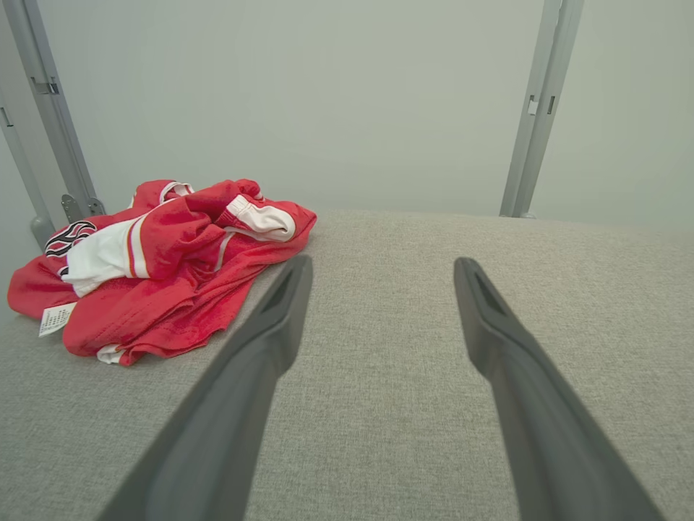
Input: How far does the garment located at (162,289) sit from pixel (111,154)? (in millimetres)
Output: 721 millimetres
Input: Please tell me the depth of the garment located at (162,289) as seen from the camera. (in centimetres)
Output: 27.7 centimetres or so.
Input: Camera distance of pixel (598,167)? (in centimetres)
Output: 72.9 centimetres from the camera.
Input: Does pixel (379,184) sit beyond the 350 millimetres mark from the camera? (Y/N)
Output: Y
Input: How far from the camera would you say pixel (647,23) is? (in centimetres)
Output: Its depth is about 58.5 centimetres.
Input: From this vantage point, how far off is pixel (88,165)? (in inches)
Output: Somewhere near 33.1 inches.
